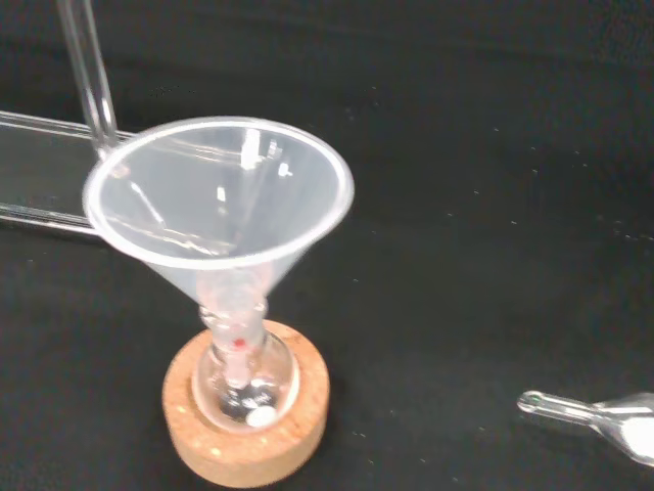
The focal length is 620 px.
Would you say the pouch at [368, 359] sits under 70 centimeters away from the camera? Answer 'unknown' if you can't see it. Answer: unknown
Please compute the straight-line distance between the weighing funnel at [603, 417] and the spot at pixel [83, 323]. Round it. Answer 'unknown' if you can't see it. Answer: 29 centimeters
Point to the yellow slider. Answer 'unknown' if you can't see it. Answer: unknown
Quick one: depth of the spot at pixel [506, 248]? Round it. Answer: 42 centimeters
